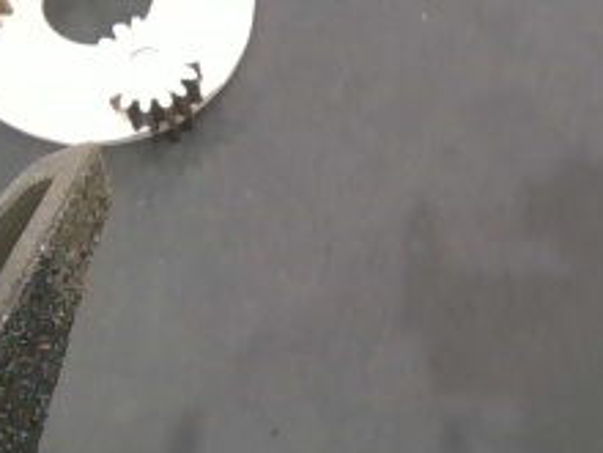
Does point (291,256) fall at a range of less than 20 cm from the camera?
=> No
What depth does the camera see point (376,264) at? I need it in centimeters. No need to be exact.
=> Approx. 38 cm
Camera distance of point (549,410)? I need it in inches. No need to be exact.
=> Approx. 14 in
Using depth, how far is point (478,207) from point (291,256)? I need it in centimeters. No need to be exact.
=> Approx. 8 cm
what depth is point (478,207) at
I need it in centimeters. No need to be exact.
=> Approx. 38 cm
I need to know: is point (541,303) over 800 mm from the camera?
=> No
